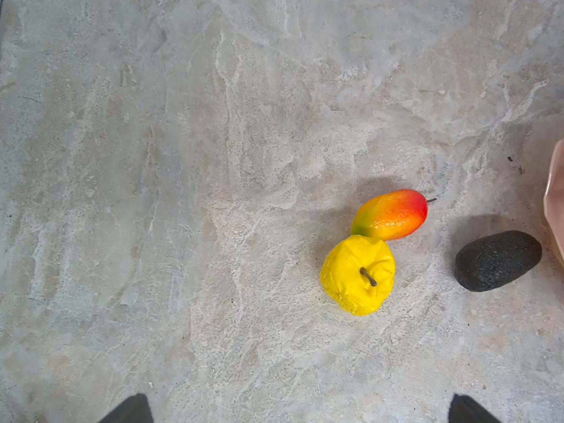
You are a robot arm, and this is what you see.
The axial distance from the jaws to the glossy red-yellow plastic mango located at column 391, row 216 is 0.215 m.
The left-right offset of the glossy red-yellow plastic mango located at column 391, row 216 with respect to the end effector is 0.088 m right.
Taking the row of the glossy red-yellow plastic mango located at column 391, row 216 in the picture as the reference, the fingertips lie below it.
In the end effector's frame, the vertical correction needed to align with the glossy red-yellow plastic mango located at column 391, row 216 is 0.050 m down.
